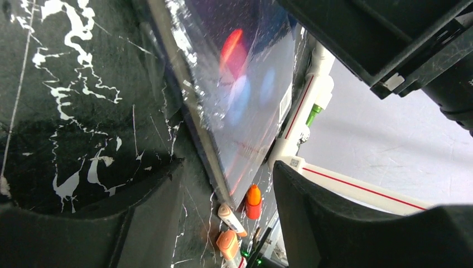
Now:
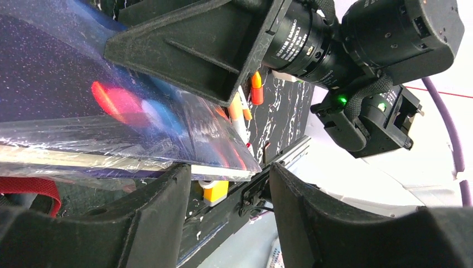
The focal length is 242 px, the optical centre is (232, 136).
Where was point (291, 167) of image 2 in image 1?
[277, 223]
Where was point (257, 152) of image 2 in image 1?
[248, 247]
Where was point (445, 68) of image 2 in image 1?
out of view
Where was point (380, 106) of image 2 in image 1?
out of view
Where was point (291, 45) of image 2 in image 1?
out of view
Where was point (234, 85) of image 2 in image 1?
moved
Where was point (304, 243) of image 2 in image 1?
on the gripper
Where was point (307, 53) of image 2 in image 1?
out of view
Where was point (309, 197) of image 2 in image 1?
on the gripper
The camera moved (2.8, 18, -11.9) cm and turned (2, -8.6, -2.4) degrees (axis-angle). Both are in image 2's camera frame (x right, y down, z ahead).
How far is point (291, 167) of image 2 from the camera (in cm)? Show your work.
In image 1: (277, 223)
Lens distortion: small
Corrected for the turn = (277, 223) rotated by (-2, 8.6, 2.4) degrees = (313, 239)
Disparity in y = 239 − 167 = 72 px
Pixels from centre = 239 − 136 = 103 px
Depth = (focal length × move down − pixels from centre × move ahead) / disparity = (242 × 18 − 103 × (-11.9)) / 72 = (4356 − (-1225.7)) / 72 = 5581.7 / 72 = 77.5 cm
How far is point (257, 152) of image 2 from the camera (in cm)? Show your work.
In image 1: (248, 247)
Lens distortion: small
Corrected for the turn = (248, 247) rotated by (-2, 8.6, 2.4) degrees = (281, 261)
Disparity in y = 261 − 152 = 109 px
Pixels from centre = 261 − 136 = 125 px
Depth = (focal length × move down − pixels from centre × move ahead) / disparity = (242 × 18 − 125 × (-11.9)) / 109 = (4356 − (-1487.5)) / 109 = 5843.5 / 109 = 53.6 cm
